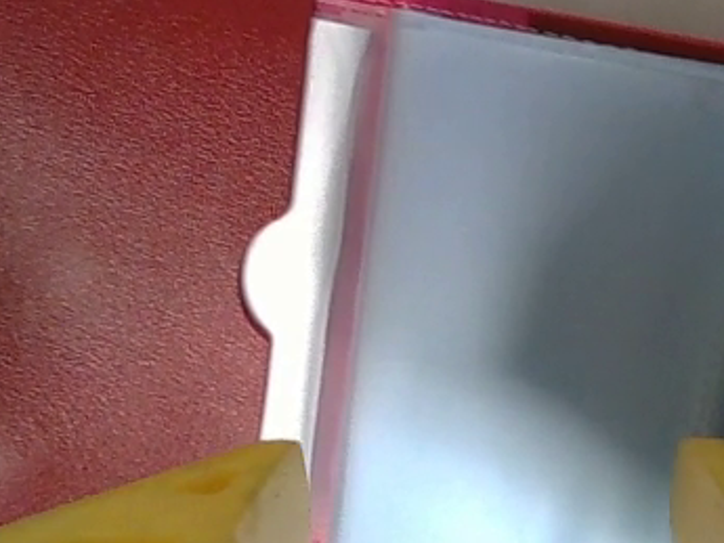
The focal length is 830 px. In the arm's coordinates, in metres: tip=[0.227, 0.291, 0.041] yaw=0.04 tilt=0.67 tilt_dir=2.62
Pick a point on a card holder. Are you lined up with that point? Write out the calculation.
Card holder: pixel (87, 181)
Spot straight below the gripper: (556, 431)
Error right in the image ≈ -0.080 m
Error up in the image ≈ 0.028 m
Image right, in the arm's axes = (cos(yaw), sin(yaw)) = (cos(0.04), sin(0.04)) = (0.999, 0.040)
Image up, in the arm's axes = (-sin(yaw), cos(yaw)) = (-0.040, 0.999)
Move = error right * image right + error up * image up = -0.080 * (0.999, 0.040) + 0.028 * (-0.040, 0.999) = (-0.081, 0.025) m
New position = tip + move = (0.227, 0.291) + (-0.081, 0.025) = (0.146, 0.316) m
Length of the move = sqrt((-0.081)^2 + 0.025^2) = 0.085 m
Lined up (within 0.02 m)? 0.085 >= 0.02, so no
